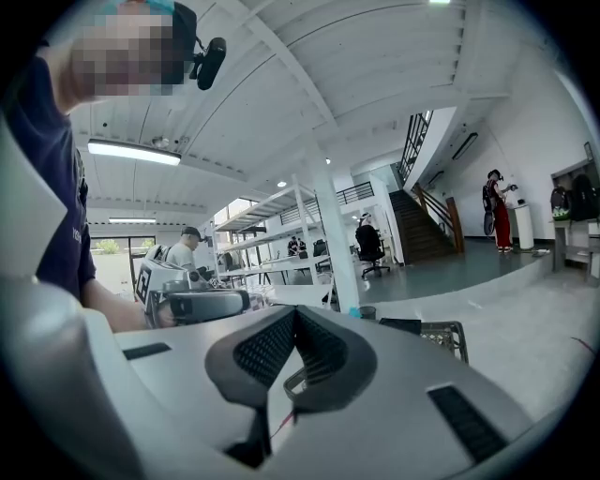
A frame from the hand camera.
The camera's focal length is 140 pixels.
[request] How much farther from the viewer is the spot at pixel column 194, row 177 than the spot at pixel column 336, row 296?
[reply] 36 centimeters
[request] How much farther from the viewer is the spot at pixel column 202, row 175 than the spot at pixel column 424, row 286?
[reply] 74 centimeters
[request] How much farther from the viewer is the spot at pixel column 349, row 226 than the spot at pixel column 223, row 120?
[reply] 610 centimeters
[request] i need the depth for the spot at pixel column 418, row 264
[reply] 252 centimeters
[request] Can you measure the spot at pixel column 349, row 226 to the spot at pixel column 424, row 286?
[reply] 611 centimeters
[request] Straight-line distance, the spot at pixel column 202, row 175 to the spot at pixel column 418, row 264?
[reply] 479 centimeters
